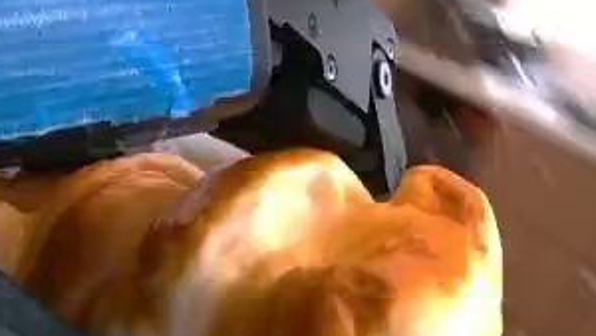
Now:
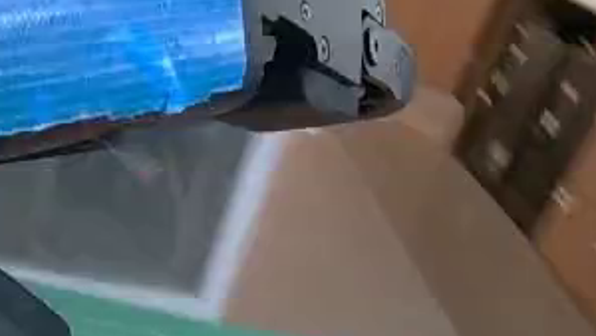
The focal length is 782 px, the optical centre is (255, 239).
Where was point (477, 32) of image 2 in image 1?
hidden
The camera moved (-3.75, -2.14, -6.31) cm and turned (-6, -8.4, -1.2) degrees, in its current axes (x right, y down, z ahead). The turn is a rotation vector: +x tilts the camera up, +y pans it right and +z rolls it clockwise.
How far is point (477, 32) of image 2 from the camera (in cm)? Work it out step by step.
Same point in image 1: hidden, so can't triangulate
Estimated depth ≈ 357.0 cm
